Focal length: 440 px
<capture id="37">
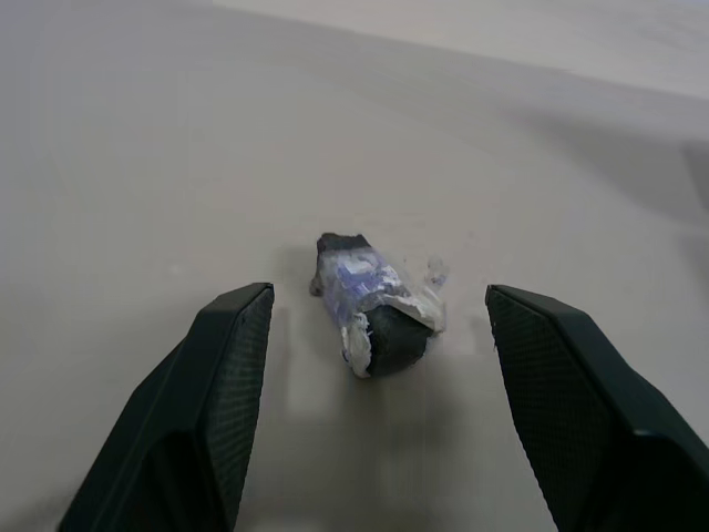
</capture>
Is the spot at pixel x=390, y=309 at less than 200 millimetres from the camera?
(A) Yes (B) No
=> A
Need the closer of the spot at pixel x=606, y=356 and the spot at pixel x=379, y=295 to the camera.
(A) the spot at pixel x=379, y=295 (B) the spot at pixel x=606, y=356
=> B
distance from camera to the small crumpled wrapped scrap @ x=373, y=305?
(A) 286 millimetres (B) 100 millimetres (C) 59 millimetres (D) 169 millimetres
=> B
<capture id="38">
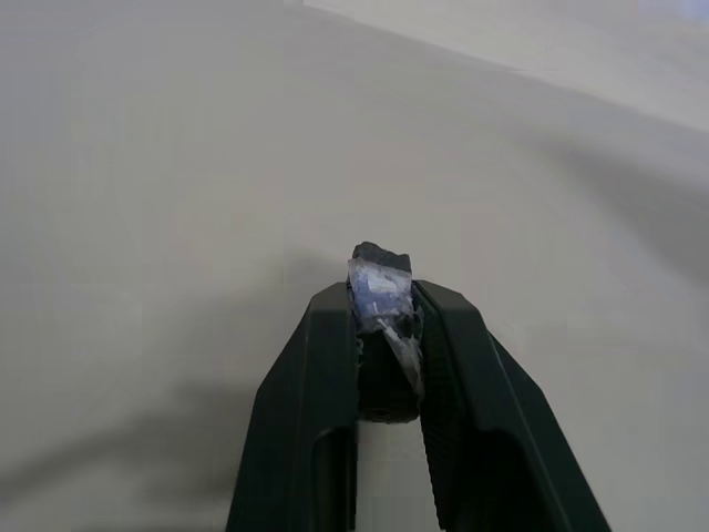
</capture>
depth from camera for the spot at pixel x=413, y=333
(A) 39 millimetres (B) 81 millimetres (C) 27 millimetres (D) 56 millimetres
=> B
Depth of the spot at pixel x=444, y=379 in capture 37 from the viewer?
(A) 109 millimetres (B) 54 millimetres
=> A
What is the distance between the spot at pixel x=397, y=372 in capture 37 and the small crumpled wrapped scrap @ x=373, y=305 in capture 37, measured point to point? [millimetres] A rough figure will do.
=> 20 millimetres
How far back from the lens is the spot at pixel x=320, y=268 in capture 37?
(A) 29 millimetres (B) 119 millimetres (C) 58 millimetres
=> B
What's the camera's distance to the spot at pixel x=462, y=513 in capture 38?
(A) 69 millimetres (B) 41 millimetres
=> A
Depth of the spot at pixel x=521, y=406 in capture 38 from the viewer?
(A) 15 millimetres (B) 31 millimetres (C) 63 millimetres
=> C
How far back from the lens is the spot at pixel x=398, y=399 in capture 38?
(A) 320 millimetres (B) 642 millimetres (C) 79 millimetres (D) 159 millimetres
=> C
